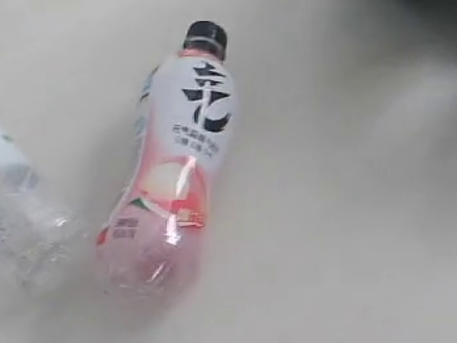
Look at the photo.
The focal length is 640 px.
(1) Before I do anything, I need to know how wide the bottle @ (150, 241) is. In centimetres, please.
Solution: I'd estimate 5.2 centimeters.
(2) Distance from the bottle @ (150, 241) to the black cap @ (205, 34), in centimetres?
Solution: About 17.2 centimeters.
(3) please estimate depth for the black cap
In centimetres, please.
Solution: 46.1 centimeters, roughly.
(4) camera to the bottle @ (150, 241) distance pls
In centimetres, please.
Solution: I'd estimate 37.8 centimeters.
